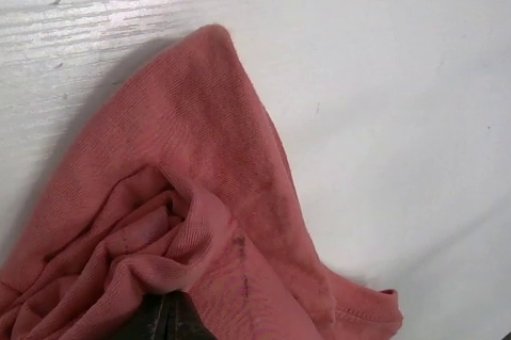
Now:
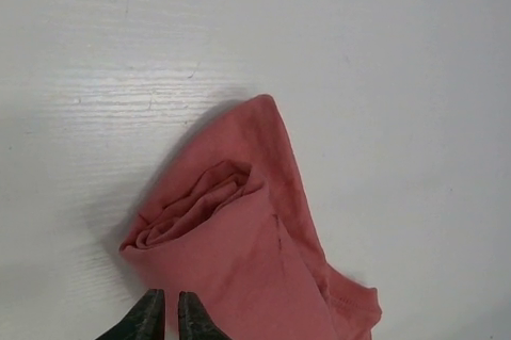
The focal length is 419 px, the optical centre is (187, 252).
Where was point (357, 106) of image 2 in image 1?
[372, 22]
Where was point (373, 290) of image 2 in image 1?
[393, 293]
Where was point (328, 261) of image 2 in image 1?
[330, 266]
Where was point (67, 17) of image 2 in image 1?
out of view
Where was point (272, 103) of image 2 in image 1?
[228, 45]
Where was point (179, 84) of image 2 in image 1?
[36, 21]
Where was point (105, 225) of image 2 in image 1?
out of view
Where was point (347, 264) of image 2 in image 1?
[356, 263]
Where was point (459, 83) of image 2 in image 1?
out of view
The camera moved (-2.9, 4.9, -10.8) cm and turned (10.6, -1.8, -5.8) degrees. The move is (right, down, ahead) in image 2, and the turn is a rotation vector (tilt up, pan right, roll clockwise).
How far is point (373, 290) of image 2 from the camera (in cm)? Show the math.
Same point in image 1: (393, 293)
Lens distortion: small
With the camera's turn undone = (393, 293) rotated by (-10.6, 1.8, 5.8) degrees = (409, 398)
Shift in y = 398 − 290 = 108 px
Pixels from centre = 398 − 252 = 146 px
Depth = (focal length × move down − pixels from centre × move ahead) / shift = (419 × 4.9 − 146 × (-10.8)) / 108 = (2053.1 − (-1576.8)) / 108 = 3629.9 / 108 = 33.6 cm
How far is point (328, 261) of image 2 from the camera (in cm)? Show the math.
Same point in image 1: (330, 266)
Lens distortion: small
With the camera's turn undone = (330, 266) rotated by (-10.6, 1.8, 5.8) degrees = (343, 361)
Shift in y = 361 − 261 = 100 px
Pixels from centre = 361 − 252 = 109 px
Depth = (focal length × move down − pixels from centre × move ahead) / shift = (419 × 4.9 − 109 × (-10.8)) / 100 = (2053.1 − (-1177.2)) / 100 = 3230.3 / 100 = 32.3 cm
